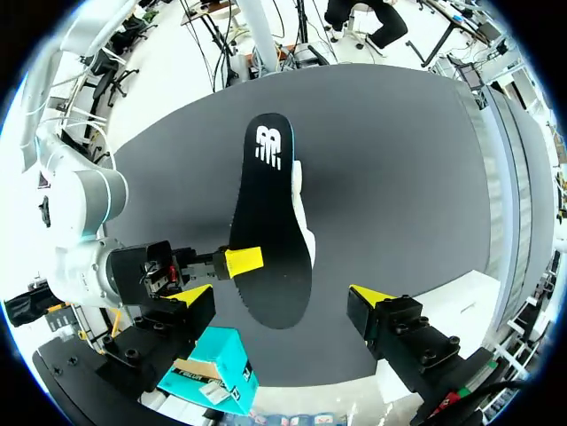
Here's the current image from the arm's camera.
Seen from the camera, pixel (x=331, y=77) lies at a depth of 39.0 cm.
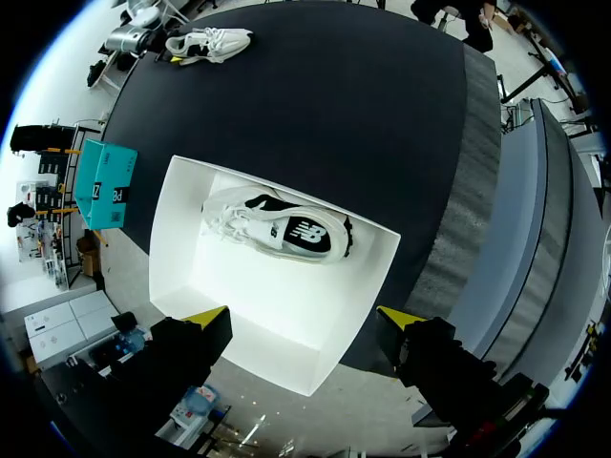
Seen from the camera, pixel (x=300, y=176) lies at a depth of 37.9 cm.
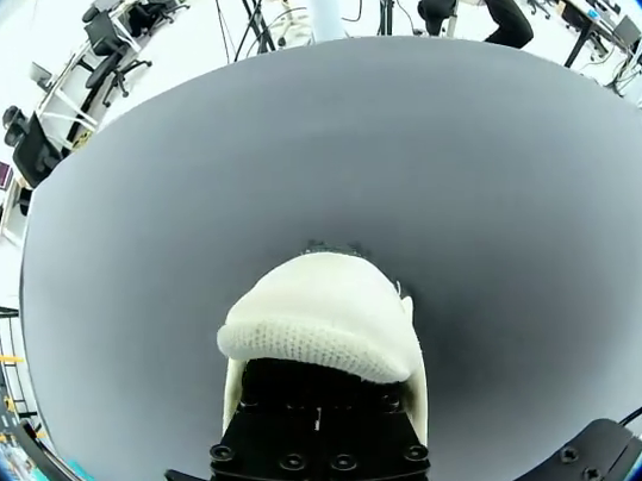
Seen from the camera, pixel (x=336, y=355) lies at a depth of 6.2 cm.
